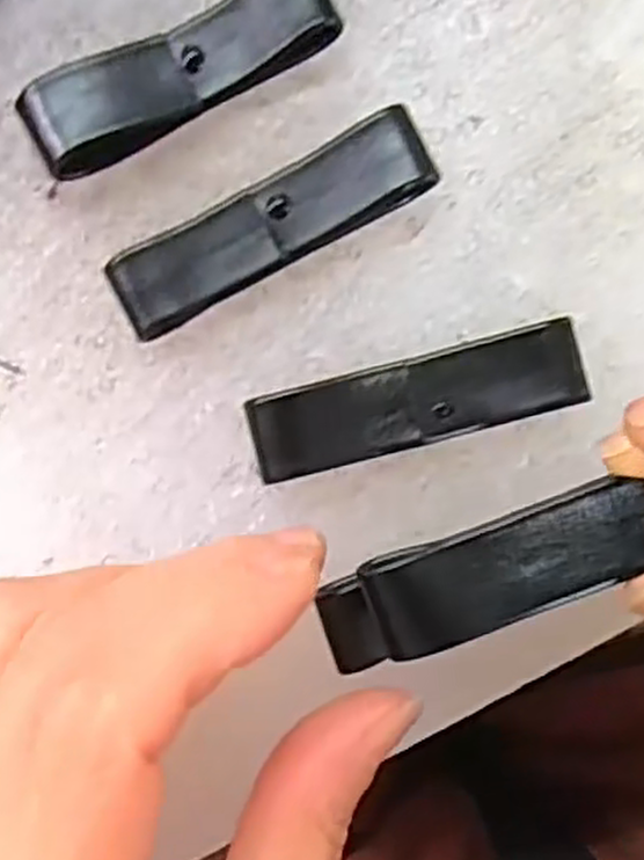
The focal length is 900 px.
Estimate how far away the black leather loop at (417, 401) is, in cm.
17.2
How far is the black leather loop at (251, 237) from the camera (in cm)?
17.3
